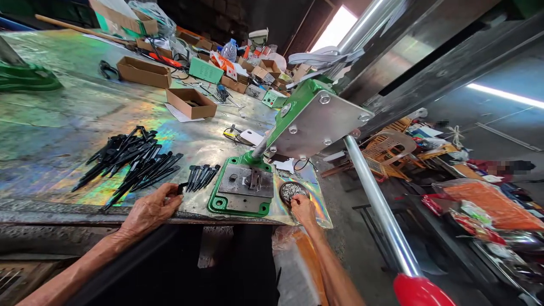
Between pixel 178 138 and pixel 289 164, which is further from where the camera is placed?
pixel 289 164

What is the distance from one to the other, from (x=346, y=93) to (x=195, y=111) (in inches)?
20.17

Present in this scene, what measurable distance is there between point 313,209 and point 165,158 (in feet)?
1.47

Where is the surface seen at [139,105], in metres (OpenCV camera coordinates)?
(-0.449, -0.222, 0.466)

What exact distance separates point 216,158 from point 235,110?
41.0 centimetres

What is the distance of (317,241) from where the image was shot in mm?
293

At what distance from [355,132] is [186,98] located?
65.0 cm

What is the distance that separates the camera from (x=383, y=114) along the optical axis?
1188 millimetres

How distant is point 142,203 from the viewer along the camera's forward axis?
0.23m

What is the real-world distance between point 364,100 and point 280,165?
0.41 meters

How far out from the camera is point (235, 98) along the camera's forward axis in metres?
0.80

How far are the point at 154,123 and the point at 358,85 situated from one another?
55.5 cm

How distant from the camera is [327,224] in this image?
1.471 feet

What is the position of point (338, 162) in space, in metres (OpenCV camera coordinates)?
(1.009, 0.173, 1.930)

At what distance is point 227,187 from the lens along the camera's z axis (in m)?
0.34

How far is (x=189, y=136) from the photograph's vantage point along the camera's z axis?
459 millimetres

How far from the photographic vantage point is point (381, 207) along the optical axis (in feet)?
0.49

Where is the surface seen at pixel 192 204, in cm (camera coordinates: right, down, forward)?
(-18.5, 16.5, 32.7)

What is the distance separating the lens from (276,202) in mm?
427
